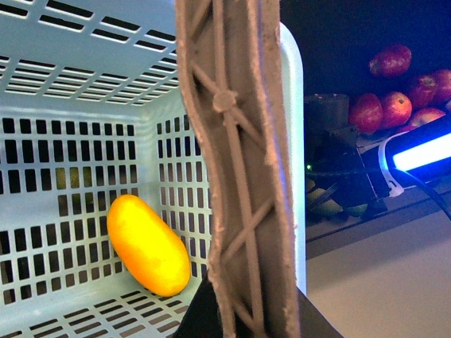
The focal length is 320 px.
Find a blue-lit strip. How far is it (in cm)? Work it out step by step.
Location: (429, 146)
Endpoints: (426, 142), (433, 162)
Size in pixels = √((433 - 426)² + (162 - 142)²) = 21 px
True size ≈ 2.5 cm
Depth = focal length · true size / size in pixels = 320 · 2.5 / 21 = 38.1 cm
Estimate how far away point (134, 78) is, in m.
0.261
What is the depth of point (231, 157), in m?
0.073
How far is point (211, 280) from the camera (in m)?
0.070
